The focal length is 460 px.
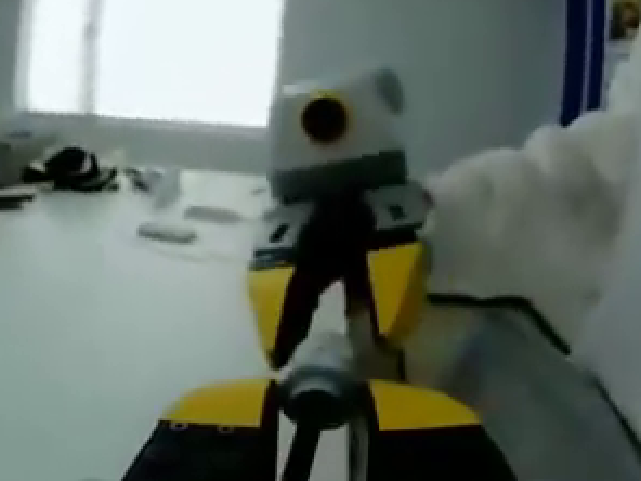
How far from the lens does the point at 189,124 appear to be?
7.787ft

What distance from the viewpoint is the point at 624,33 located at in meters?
1.522

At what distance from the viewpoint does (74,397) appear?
50.3cm

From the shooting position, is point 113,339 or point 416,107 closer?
point 113,339

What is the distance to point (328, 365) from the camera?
0.397 ft

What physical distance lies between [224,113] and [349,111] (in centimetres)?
227.2

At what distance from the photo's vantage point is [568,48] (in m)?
2.027

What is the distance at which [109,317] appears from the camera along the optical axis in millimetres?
709

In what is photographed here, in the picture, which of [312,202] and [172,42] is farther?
[172,42]

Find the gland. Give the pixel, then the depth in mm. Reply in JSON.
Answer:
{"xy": [315, 391], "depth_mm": 114}

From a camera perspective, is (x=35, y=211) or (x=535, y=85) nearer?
(x=35, y=211)

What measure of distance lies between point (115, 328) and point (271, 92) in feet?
6.180

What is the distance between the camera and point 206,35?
222.8 centimetres

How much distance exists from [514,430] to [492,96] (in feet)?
7.591

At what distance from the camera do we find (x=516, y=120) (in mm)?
2307

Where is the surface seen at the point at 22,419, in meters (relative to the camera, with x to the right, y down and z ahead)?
(-0.351, 0.229, 0.438)

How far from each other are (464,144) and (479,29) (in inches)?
25.05

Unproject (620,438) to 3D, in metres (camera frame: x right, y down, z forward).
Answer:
(0.177, 0.126, 0.214)
